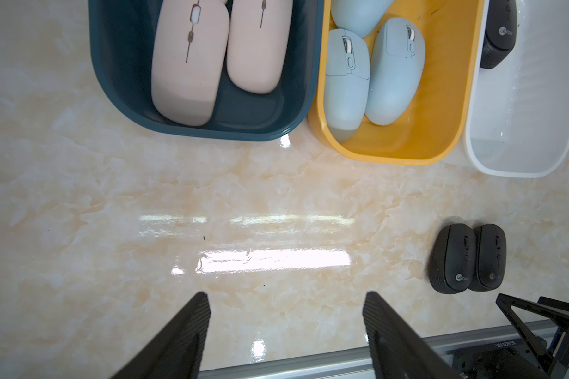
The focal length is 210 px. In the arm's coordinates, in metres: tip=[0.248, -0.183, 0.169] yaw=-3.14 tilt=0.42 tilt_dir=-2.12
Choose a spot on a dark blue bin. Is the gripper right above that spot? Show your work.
Dark blue bin: at (249, 116)
Spot straight below the gripper: (257, 215)
Gap right in the image ≈ -0.006 m
Gap up in the image ≈ 0.106 m
Image right, in the arm's axes = (cos(yaw), sin(yaw)) = (cos(-3.14), sin(-3.14)) = (-1.000, -0.002)
Image up, in the arm's axes = (-sin(yaw), cos(yaw)) = (0.002, -1.000)
Move = gap right × image right + gap up × image up = -0.006 × (-1.000, -0.002) + 0.106 × (0.002, -1.000) = (0.006, -0.106) m
Target = tip + move = (0.248, -0.183) + (0.006, -0.106) = (0.254, -0.289) m
Distance to move = √(0.006² + (-0.106)²) = 0.106 m
Lined up (within 0.02 m)? 0.106 ≥ 0.02, so no
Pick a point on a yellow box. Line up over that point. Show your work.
Yellow box: at (422, 136)
Spot straight below the gripper: (257, 215)
Gap right in the image ≈ 0.197 m
Gap up in the image ≈ 0.087 m
Image right, in the arm's axes = (cos(yaw), sin(yaw)) = (cos(-3.14), sin(-3.14)) = (-1.000, -0.002)
Image up, in the arm's axes = (-sin(yaw), cos(yaw)) = (0.002, -1.000)
Move = gap right × image right + gap up × image up = 0.197 × (-1.000, -0.002) + 0.087 × (0.002, -1.000) = (-0.197, -0.087) m
Target = tip + move = (0.248, -0.183) + (-0.197, -0.087) = (0.051, -0.270) m
Distance to move = √((-0.197)² + (-0.087)²) = 0.215 m
Lined up to begin with (within 0.02 m)? 0.215 ≥ 0.02, so no
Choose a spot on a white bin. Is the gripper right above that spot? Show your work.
White bin: at (525, 98)
Spot straight below the gripper: (257, 215)
Gap right in the image ≈ 0.369 m
Gap up in the image ≈ 0.139 m
Image right, in the arm's axes = (cos(yaw), sin(yaw)) = (cos(-3.14), sin(-3.14)) = (-1.000, -0.002)
Image up, in the arm's axes = (-sin(yaw), cos(yaw)) = (0.002, -1.000)
Move = gap right × image right + gap up × image up = 0.369 × (-1.000, -0.002) + 0.139 × (0.002, -1.000) = (-0.369, -0.140) m
Target = tip + move = (0.248, -0.183) + (-0.369, -0.140) = (-0.121, -0.323) m
Distance to move = √((-0.369)² + (-0.140)²) = 0.395 m
Lined up (within 0.02 m)? 0.395 ≥ 0.02, so no
